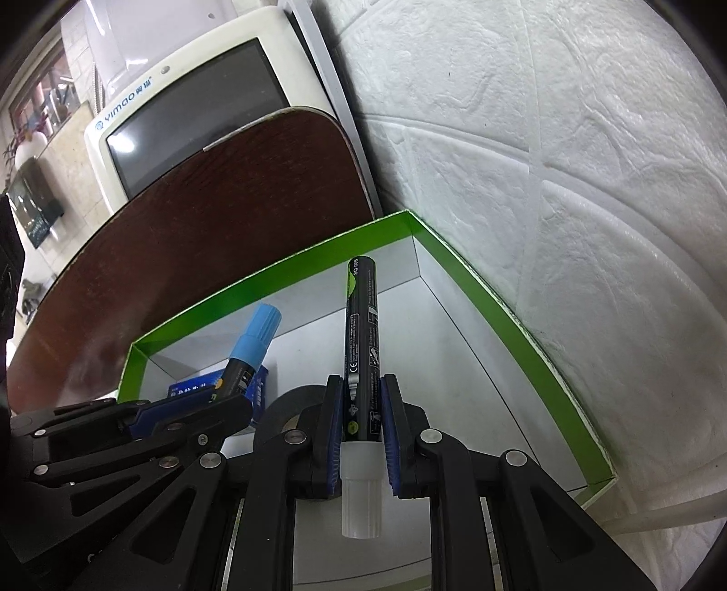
**How far from the camera would you say the spot at <161, 119> is (inches)?**
5.7 inches

**What depth would a depth sensor at the camera report for the spot at <330, 309> (inches)?**
9.3 inches

**Distance of the spot at <400, 340> from the lens (inches)?**
8.0 inches

**What's the distance from my viewpoint to the spot at <374, 121> (inches)?**
6.8 inches

**Okay, the spot at <433, 314> versus the spot at <458, 404>: which one's closer to the camera?**
the spot at <458, 404>

**is the spot at <251, 435> closer than 2.9 inches to the camera**
no

